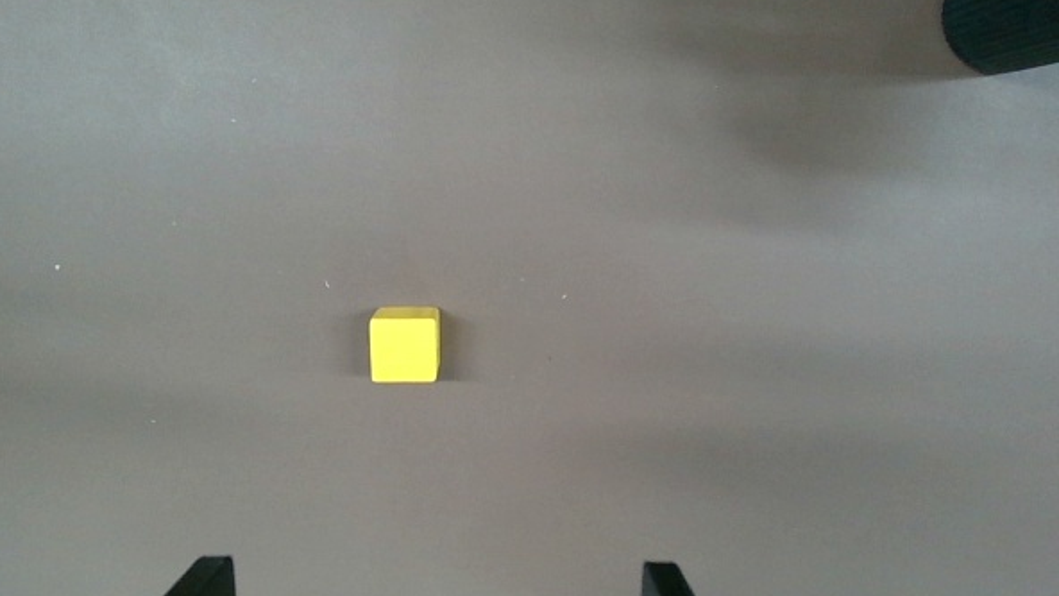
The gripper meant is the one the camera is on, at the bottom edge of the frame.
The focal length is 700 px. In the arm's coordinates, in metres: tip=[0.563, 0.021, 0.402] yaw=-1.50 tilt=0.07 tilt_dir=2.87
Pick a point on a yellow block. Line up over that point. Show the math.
Yellow block: at (405, 332)
Spot straight below the gripper: (485, 307)
Gap right in the image: about -0.058 m
Gap up in the image: about -0.010 m
Image right, in the arm's axes = (cos(yaw), sin(yaw)) = (cos(-1.50), sin(-1.50)) = (0.071, -0.997)
Image up, in the arm's axes = (-sin(yaw), cos(yaw)) = (0.997, 0.071)
Move = gap right * image right + gap up * image up = -0.058 * (0.071, -0.997) + (-0.010) * (0.997, 0.071) = (-0.014, 0.057) m
Goal = tip + move = (0.563, 0.021) + (-0.014, 0.057) = (0.549, 0.078) m
Length of the move = sqrt((-0.014)^2 + 0.057^2) = 0.059 m
Lined up before moving (within 0.02 m)? 0.059 >= 0.02, so no
